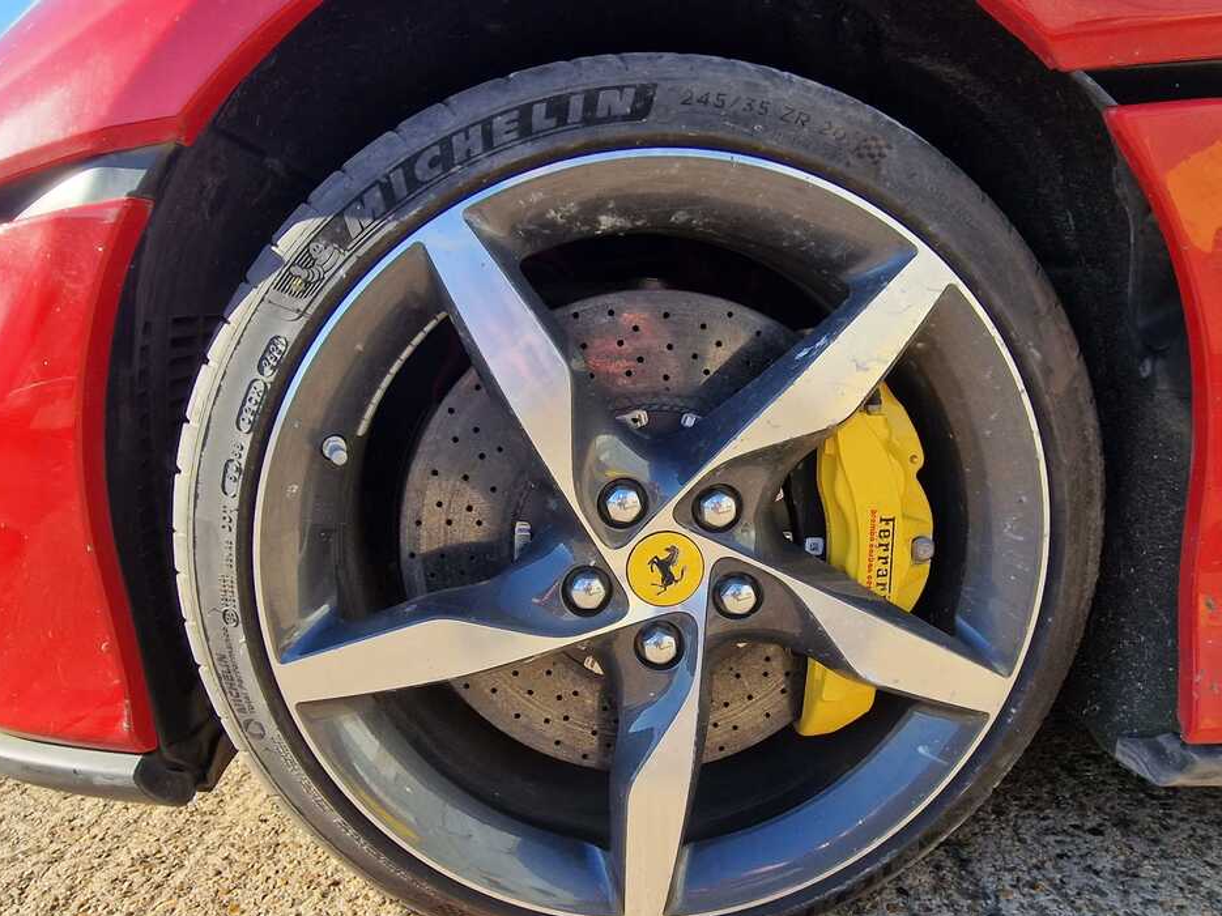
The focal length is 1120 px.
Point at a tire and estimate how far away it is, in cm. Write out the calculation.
Pixel: (642, 119)
Endpoints: (182, 601), (1037, 263)
Apparent span = √((1037 - 182)² + (601 - 263)²) = 919 px
Physical span ≈ 63.2 cm
Distance from the camera = focal length × physical span / apparent span = 1120 × 63.2 / 919 = 77.0 cm
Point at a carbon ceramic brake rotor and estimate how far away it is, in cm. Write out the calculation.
Pixel: (505, 498)
Endpoints: (557, 757), (617, 295)
Apparent span = √((617 - 557)² + (757 - 295)²) = 466 px
Physical span ≈ 36.1 cm
Distance from the camera = focal length × physical span / apparent span = 1120 × 36.1 / 466 = 86.8 cm
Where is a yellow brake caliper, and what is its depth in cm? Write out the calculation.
Pixel: (868, 535)
Endpoints: (839, 728), (888, 388)
Apparent span = √((888 - 839)² + (728 - 388)²) = 344 px
Physical span ≈ 26.5 cm
Distance from the camera = focal length × physical span / apparent span = 1120 × 26.5 / 344 = 86.3 cm
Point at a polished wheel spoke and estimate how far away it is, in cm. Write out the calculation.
Pixel: (438, 634)
Endpoints: (276, 677), (618, 614)
Apparent span = √((618 - 276)² + (677 - 614)²) = 348 px
Physical span ≈ 24.6 cm
Distance from the camera = focal length × physical span / apparent span = 1120 × 24.6 / 348 = 79.2 cm
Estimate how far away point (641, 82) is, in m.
0.75
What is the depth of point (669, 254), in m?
0.94
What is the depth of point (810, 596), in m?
0.81
